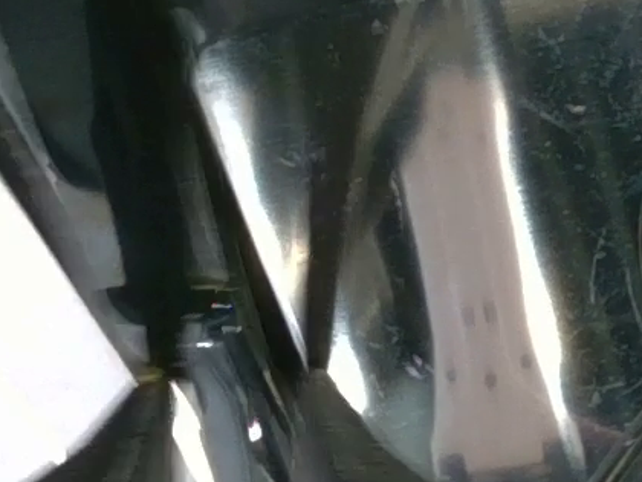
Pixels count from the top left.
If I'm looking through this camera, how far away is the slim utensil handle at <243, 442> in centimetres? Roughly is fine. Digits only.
15

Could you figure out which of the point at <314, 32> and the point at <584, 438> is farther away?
point at <584, 438>

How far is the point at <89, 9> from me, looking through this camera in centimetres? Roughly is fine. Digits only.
10

